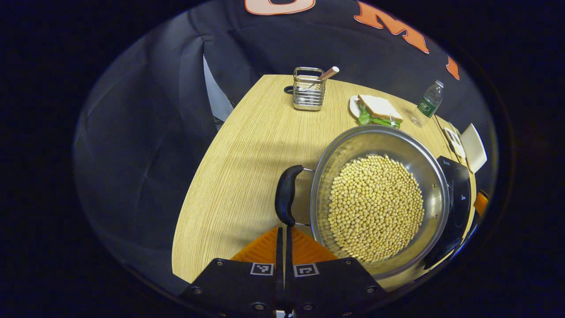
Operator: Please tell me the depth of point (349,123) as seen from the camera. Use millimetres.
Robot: 304 mm
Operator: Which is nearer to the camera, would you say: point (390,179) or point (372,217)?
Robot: point (372,217)
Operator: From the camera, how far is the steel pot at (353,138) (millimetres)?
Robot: 199 mm
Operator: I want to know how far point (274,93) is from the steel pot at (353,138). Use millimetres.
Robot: 305 mm
